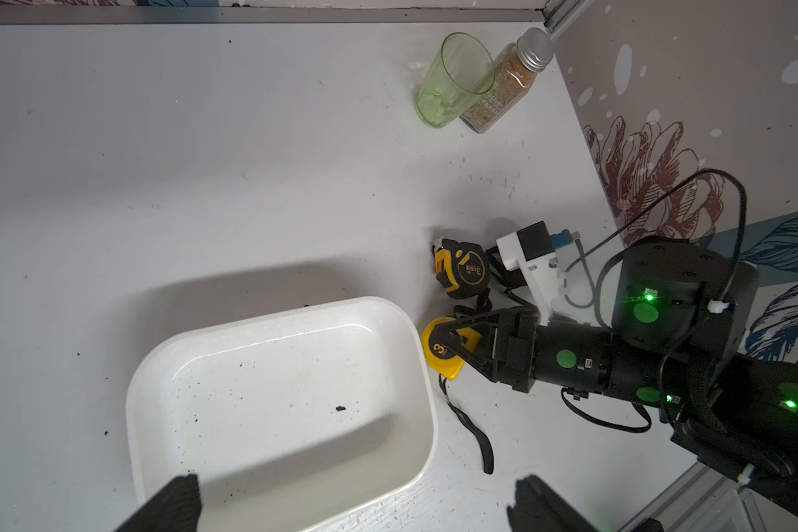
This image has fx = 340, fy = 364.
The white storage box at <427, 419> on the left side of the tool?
No.
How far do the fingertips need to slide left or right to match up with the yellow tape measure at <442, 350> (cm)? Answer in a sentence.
The lateral offset of the yellow tape measure at <442, 350> from the gripper fingertips is 9.4 centimetres to the right.
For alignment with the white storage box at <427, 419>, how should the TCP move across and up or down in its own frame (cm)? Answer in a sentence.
Move the gripper 6.7 centimetres to the right and 15.7 centimetres down.
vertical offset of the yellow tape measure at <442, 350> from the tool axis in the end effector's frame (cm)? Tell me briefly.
Shift 13.0 centimetres down.
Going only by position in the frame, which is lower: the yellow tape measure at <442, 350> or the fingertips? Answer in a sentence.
The fingertips are lower in the frame.
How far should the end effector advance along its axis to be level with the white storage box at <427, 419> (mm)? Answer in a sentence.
The remaining forward travel before the fingers are even with the white storage box at <427, 419> is 178 millimetres.
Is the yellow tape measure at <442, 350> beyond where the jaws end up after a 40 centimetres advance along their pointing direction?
No.
